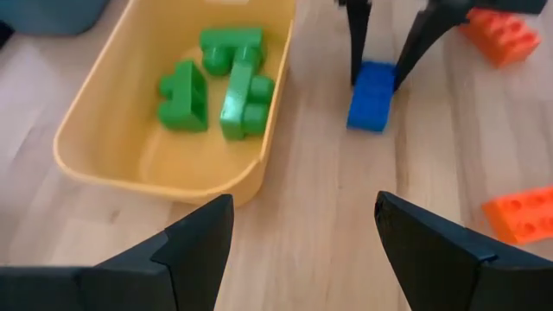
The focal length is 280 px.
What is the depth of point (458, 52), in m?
0.28
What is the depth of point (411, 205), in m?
0.09
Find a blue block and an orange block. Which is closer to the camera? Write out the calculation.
Blue block: pixel (373, 90), depth ≈ 24.9 cm
Orange block: pixel (519, 212), depth ≈ 19.7 cm
Depths: 19.7 < 24.9
Closer: orange block
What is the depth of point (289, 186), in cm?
24.4
